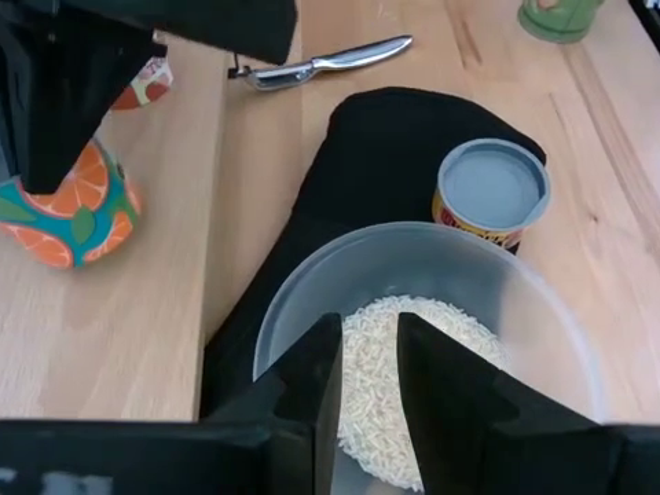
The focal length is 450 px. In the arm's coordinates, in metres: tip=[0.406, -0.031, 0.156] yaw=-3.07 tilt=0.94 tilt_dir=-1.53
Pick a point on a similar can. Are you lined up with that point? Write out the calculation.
Similar can: at (491, 193)
Where the gripper would land, going straight down: (335, 449)
Offset right in the image ≈ 0.093 m
Offset up in the image ≈ 0.133 m
Image right, in the arm's axes = (cos(yaw), sin(yaw)) = (cos(-3.07), sin(-3.07)) = (-0.997, -0.072)
Image up, in the arm's axes = (-sin(yaw), cos(yaw)) = (0.072, -0.997)
Move = offset right · image right + offset up · image up = 0.093 · (-0.997, -0.072) + 0.133 · (0.072, -0.997) = (-0.083, -0.139) m
Target = tip + move = (0.406, -0.031) + (-0.083, -0.139) = (0.323, -0.170) m
Distance to move = √((-0.083)² + (-0.139)²) = 0.162 m
Lined up (within 0.02 m)? 0.162 ≥ 0.02, so no
